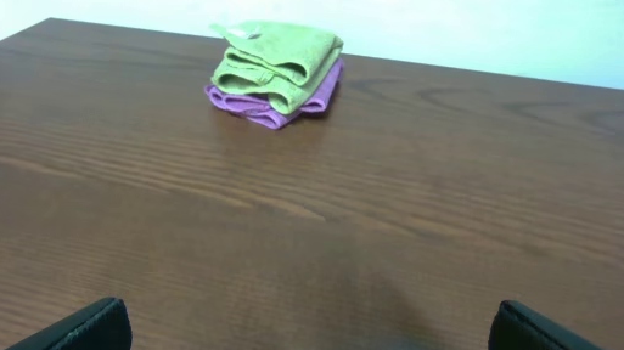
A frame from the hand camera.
From where the picture was taken, the point at (371, 180) is about 37.6 cm away.
Looking through the camera, the point at (505, 62) is about 59.6 cm away.
Relative to the camera, the point at (166, 336) sits at a depth of 24.6 cm.
The distance of the point at (371, 180) from the point at (518, 89) is about 30.9 cm.
